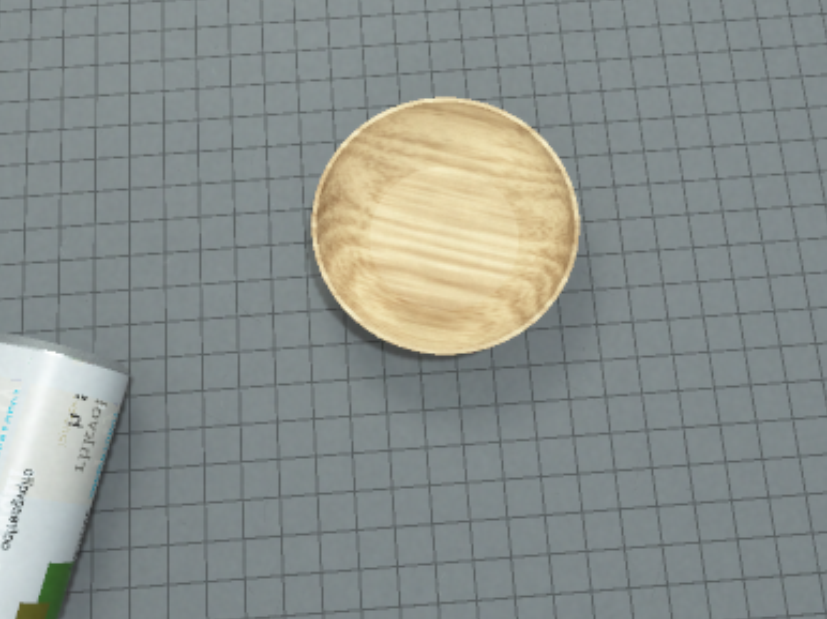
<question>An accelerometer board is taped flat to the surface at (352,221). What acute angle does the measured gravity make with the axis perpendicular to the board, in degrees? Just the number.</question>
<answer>34</answer>
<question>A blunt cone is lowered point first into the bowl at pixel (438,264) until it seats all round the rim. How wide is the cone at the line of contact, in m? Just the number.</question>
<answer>0.124</answer>
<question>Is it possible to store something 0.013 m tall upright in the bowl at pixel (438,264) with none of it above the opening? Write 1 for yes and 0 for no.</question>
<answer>1</answer>
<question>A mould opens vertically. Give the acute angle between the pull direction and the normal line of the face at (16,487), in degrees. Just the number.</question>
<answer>22</answer>
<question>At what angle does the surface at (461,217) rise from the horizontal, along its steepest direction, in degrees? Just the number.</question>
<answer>0</answer>
